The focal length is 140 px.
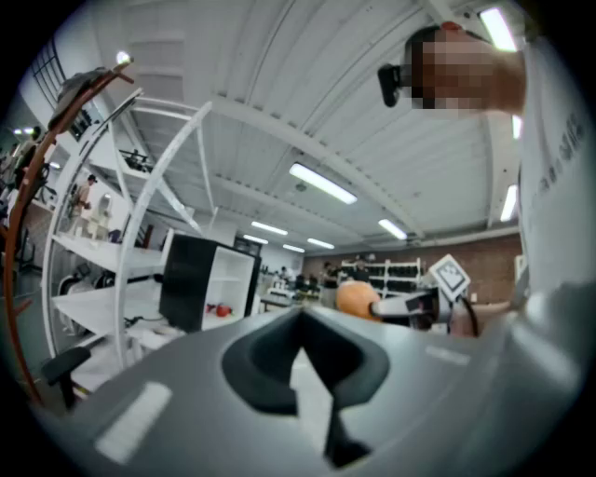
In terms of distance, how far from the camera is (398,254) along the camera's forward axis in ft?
13.87

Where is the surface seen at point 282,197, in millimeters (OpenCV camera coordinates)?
(-413, -1008, 3382)

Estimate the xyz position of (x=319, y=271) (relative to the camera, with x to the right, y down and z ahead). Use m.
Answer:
(0.835, 1.344, 5.571)

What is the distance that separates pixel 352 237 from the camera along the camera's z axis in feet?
15.62

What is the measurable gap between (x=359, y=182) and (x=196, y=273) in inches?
92.09

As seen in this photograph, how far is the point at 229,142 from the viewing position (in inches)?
72.63

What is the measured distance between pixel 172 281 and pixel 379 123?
2287mm

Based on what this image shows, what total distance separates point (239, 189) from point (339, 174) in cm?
224.1

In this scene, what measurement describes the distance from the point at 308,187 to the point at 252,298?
2469 mm

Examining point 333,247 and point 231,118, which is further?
point 333,247

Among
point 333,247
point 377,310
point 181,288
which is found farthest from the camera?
point 333,247

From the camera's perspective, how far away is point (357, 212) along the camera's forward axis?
3399mm

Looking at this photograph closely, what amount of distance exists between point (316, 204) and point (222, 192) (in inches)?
101.74

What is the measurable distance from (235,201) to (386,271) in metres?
5.20

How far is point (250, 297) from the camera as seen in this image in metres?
0.88

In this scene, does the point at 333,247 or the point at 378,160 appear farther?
the point at 333,247

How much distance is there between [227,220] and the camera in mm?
5387

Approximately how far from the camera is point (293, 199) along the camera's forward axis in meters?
3.40

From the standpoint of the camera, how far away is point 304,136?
5.146 ft

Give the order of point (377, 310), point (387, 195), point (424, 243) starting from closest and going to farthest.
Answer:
point (377, 310), point (387, 195), point (424, 243)

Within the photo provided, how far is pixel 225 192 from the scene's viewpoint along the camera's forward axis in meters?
3.47

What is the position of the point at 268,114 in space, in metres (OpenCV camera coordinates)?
(-0.374, -1.525, 1.362)

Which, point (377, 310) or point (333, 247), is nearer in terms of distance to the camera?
point (377, 310)
